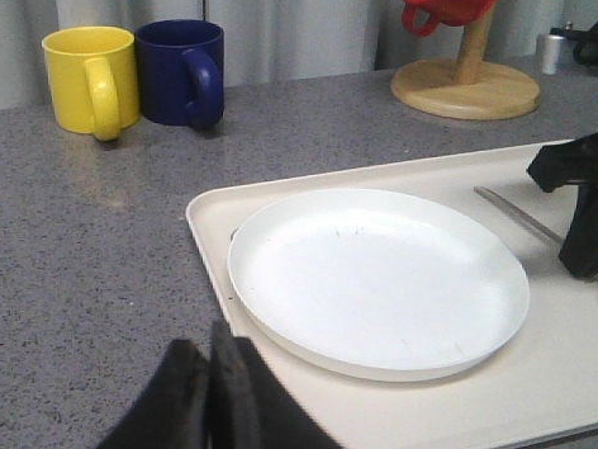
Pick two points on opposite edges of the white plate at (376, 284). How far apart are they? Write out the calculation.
Physical size ~ 18.2 cm
Opposite edges: (228, 260), (527, 309)
Size in pixels = sqrt((527 - 228)**2 + (309 - 260)**2) = 303 px
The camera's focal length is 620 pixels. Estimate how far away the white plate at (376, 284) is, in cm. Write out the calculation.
Distance from the camera = focal length * physical size / size in pixels = 620 * 18.2 / 303 = 37.2 cm
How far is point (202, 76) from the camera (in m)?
0.563
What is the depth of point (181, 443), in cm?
8.0
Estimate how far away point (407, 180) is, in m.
0.517
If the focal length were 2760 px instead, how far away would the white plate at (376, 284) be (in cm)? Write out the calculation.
Distance from the camera = focal length * physical size / size in pixels = 2760 * 18.2 / 303 = 165.8 cm
